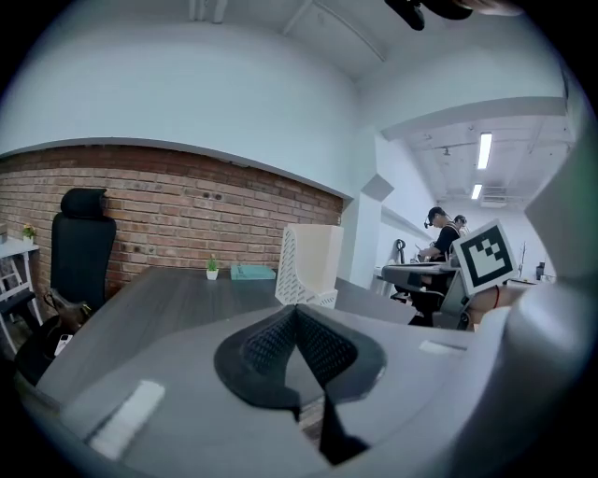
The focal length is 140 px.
Check which of pixel [347, 238] and pixel [190, 192] is farther from the camera. Pixel [347, 238]
Check which of pixel [195, 245] and pixel [385, 175] is farther from the camera. Pixel [385, 175]
Check which of pixel [245, 244] and pixel [393, 131] is farther from the camera. Pixel [393, 131]
How far into the scene is pixel [295, 145], counting from the camera? 85.9 centimetres
how far is it pixel [347, 238] to pixel [295, 145] 89.8 centimetres
Give me the direct distance from pixel [195, 245] to pixel [190, 192]. 30.6 centimetres
